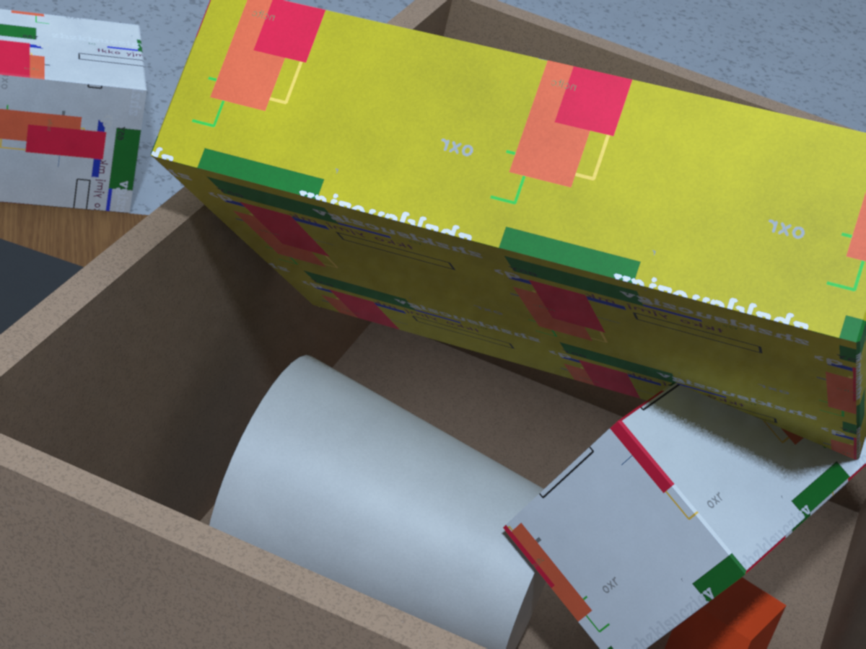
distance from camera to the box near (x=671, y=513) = 0.529 metres
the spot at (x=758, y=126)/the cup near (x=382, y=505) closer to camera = the spot at (x=758, y=126)
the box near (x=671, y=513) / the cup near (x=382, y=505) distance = 0.108 metres
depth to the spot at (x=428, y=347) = 0.803 metres
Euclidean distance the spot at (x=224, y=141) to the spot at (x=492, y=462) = 0.181 metres
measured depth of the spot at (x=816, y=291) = 0.435 metres
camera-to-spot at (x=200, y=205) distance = 0.539 metres
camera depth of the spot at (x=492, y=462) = 0.613 metres
